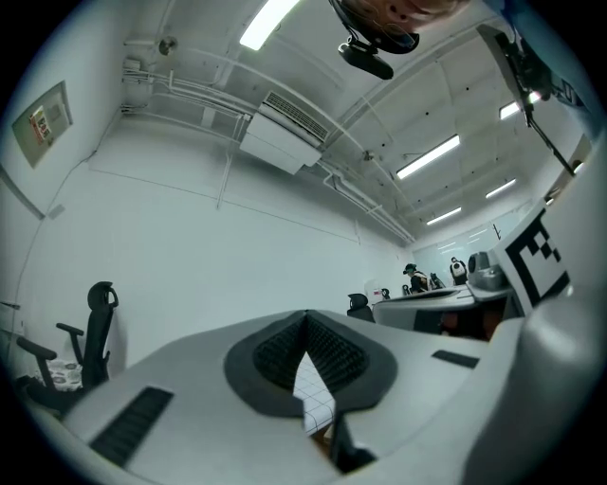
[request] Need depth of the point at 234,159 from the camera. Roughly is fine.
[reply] It's about 5 feet away.
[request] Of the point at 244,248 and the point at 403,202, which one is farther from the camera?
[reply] The point at 403,202 lies farther out.
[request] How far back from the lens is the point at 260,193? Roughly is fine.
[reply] Its depth is about 5 feet.
